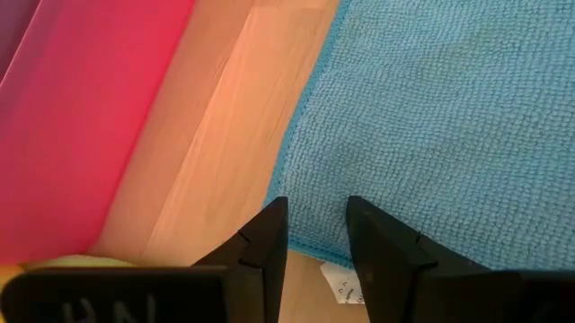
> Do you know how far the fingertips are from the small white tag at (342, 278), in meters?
0.025 meters
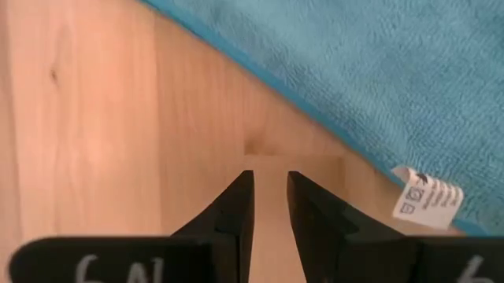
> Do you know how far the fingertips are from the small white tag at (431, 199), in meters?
0.065 meters
